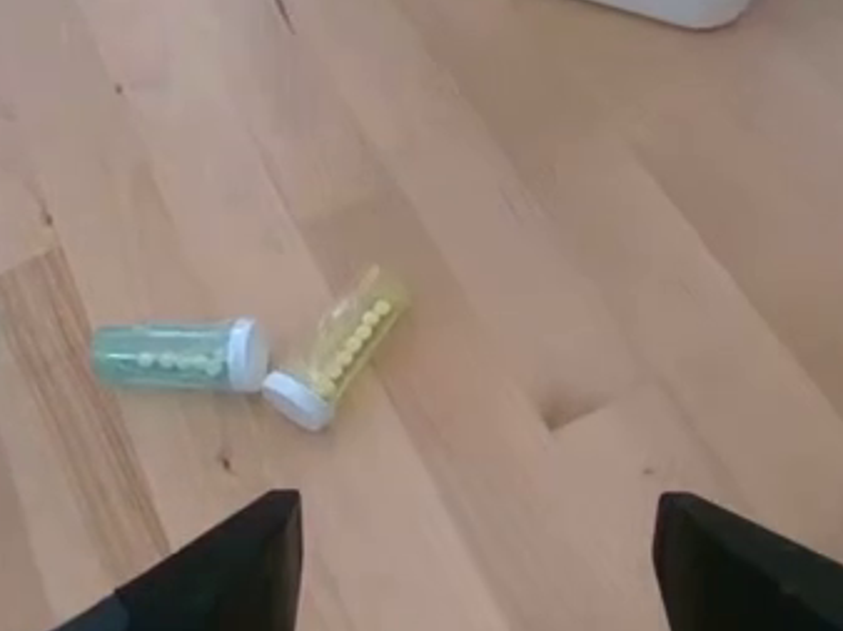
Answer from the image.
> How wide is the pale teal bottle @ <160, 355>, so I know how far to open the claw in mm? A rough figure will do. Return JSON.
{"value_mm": 23}
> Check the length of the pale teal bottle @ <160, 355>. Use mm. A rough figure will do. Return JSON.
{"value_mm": 66}
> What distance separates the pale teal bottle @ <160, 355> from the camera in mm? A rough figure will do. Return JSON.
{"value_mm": 300}
